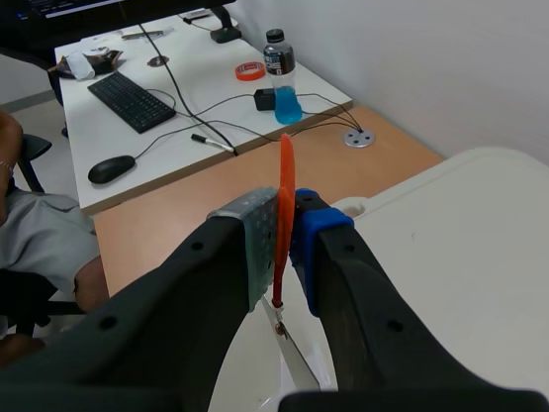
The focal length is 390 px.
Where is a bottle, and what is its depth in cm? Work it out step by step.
Location: (282, 78)
Opposite edges: (273, 29), (291, 123)
Span in the image = √((291 - 273)² + (123 - 29)²) = 96 px
Real span ≈ 23.0 cm
Depth = focal length × real span / span in the image = 390 × 23.0 / 96 = 93.4 cm
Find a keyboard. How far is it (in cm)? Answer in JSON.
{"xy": [134, 101], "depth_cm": 111.9}
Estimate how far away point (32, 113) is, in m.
2.65
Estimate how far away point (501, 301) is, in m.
0.35
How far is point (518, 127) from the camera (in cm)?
65.6
